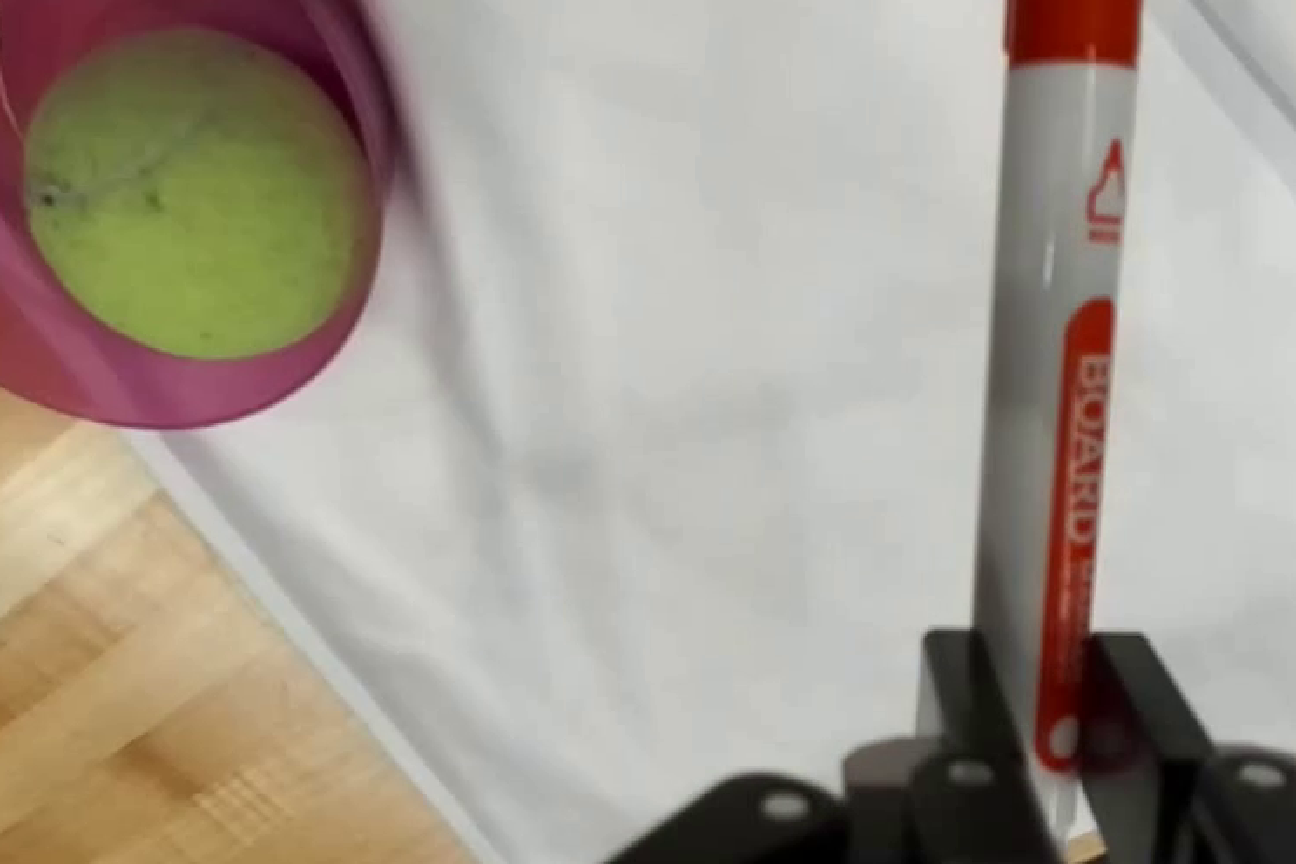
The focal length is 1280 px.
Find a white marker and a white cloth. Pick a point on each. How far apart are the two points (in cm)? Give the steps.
White marker: at (1053, 340), depth ~ 14.8 cm
White cloth: at (676, 483), depth ~ 33.4 cm
Offset across the image ~ 6.4 cm
Depth offset = 33.4 - 14.8 = 18.6 cm
Total distance = sqrt(offset across the image**2 + depth offset**2) = sqrt(6.4**2 + 18.6**2) = 19.7 cm
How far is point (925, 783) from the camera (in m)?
0.125
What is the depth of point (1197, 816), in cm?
13.0
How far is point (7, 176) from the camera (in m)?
0.289
